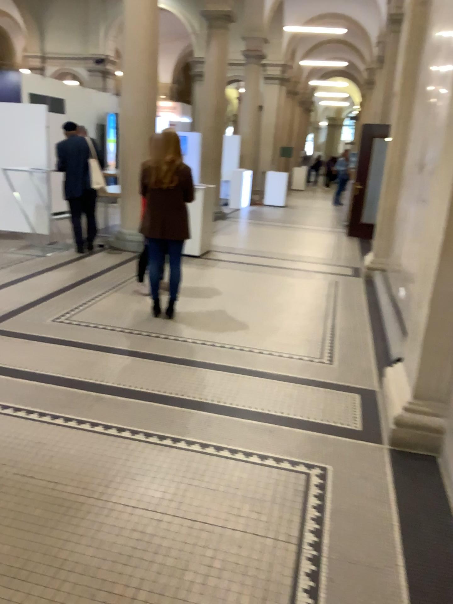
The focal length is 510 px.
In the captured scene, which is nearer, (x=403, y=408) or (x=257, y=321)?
(x=403, y=408)

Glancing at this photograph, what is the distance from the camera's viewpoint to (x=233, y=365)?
3.72 metres

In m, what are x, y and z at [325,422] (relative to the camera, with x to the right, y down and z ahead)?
(0.59, 0.73, 3.04)

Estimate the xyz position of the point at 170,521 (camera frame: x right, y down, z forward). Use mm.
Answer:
(-244, 936, 2143)

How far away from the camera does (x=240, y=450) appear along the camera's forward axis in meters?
2.68

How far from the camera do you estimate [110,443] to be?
2658mm

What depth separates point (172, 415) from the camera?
2.98 metres

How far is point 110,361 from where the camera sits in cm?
366

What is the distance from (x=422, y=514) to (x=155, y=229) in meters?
3.01

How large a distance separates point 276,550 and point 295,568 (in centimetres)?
11

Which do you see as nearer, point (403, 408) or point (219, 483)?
point (219, 483)

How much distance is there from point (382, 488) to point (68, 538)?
1.46m

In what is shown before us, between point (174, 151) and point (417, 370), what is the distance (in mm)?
2667

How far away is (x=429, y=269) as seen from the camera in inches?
109

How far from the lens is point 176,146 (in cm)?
432

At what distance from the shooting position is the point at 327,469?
2574mm

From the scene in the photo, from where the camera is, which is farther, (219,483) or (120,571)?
(219,483)

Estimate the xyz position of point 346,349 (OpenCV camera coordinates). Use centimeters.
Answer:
(99, 41, 421)

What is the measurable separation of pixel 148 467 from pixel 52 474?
45cm

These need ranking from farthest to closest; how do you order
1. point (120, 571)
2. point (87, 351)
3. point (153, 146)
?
point (153, 146) → point (87, 351) → point (120, 571)

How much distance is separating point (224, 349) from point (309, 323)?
107 cm

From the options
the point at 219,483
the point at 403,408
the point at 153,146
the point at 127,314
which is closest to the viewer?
the point at 219,483

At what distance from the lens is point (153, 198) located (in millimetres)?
4293
